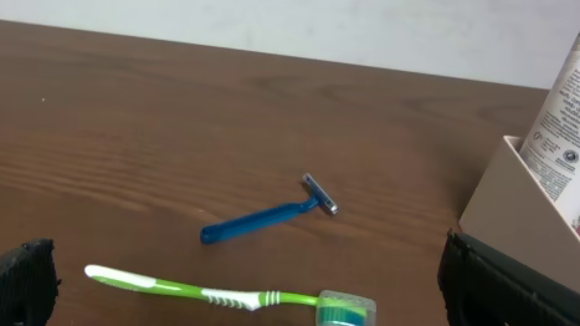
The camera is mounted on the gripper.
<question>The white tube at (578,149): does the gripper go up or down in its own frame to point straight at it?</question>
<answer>down</answer>
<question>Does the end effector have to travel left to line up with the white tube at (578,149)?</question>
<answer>no</answer>
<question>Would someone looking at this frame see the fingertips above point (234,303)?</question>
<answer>yes</answer>
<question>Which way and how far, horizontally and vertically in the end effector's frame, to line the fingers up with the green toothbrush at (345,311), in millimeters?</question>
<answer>68 mm to the right, 150 mm down</answer>
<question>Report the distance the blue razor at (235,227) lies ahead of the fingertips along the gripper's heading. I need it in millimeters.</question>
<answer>around 171 mm</answer>
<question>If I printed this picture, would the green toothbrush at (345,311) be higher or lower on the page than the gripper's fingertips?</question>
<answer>lower</answer>
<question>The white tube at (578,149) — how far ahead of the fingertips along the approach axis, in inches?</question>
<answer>around 5.4 in</answer>
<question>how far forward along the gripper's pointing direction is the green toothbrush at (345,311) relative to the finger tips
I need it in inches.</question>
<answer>around 4.0 in</answer>
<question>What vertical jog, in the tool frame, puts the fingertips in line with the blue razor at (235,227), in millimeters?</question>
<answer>143 mm down</answer>
